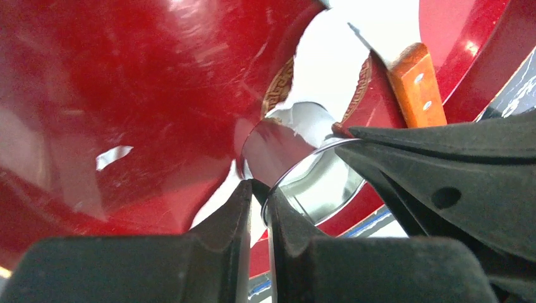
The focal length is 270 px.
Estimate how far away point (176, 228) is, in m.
0.17
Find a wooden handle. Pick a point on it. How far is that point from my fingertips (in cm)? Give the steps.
Where the fingertips would meet: at (258, 186), depth ≈ 14.9 cm
Wooden handle: at (412, 72), depth ≈ 14.7 cm
Forward = object depth - fingertip depth = 14.7 - 14.9 = -0.2 cm
Right of the fingertips ≈ 8.3 cm
Down from the fingertips ≈ -6.2 cm
Distance = sqrt(forward^2 + right^2 + down^2) = sqrt((-0.2)^2 + 8.3^2 + (-6.2)^2) = 10.4 cm
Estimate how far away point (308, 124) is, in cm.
13.7
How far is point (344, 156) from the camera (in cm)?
14.9
